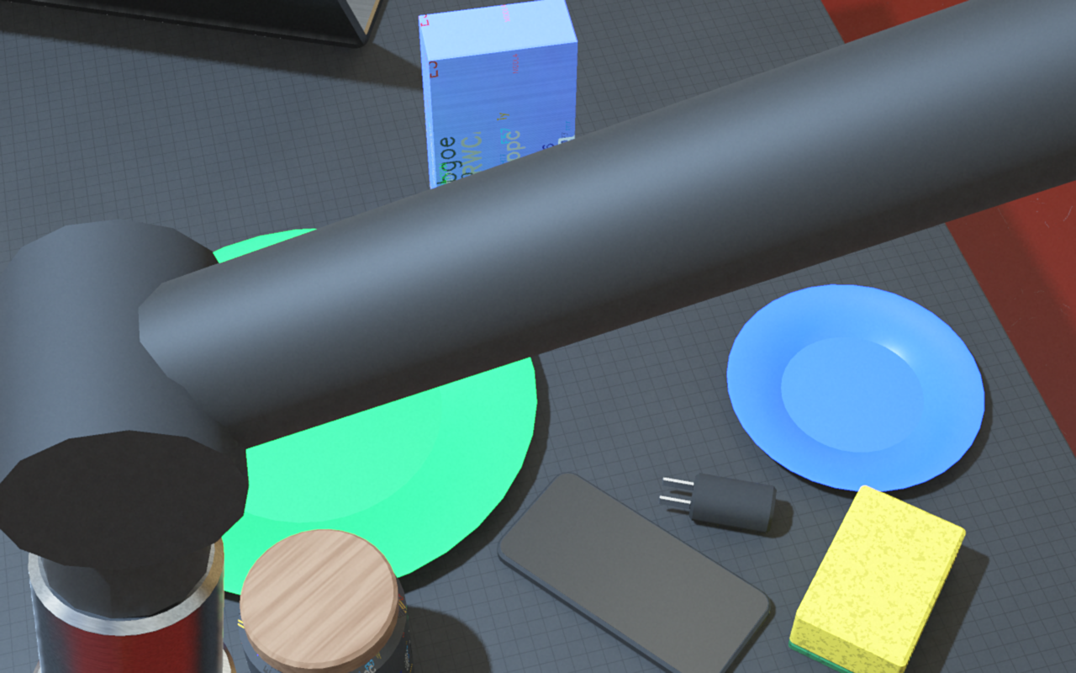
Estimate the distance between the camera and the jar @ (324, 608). 795 millimeters.
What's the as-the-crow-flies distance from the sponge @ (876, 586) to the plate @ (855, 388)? 159 millimeters.
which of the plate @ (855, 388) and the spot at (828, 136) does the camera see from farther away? The plate @ (855, 388).
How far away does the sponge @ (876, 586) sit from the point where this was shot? 874 millimeters.
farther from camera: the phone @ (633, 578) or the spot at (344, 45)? The spot at (344, 45).
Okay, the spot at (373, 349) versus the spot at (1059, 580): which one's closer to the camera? The spot at (373, 349).
